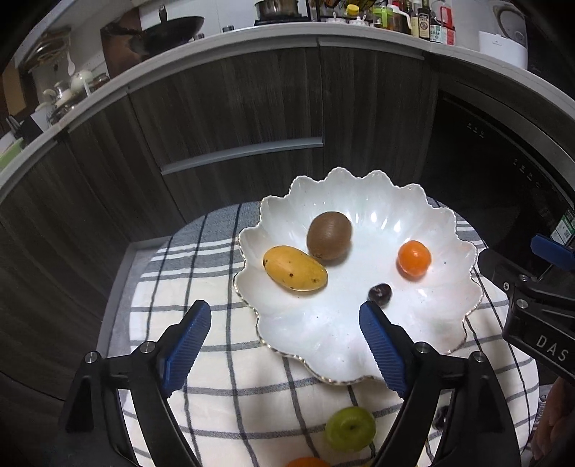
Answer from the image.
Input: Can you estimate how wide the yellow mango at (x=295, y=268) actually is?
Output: Roughly 0.047 m.
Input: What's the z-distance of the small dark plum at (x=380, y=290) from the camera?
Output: That's 0.220 m.
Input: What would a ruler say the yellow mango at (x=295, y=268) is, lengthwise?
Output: It's 0.080 m long.
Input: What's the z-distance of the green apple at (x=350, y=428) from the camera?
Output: Somewhere near 0.132 m.
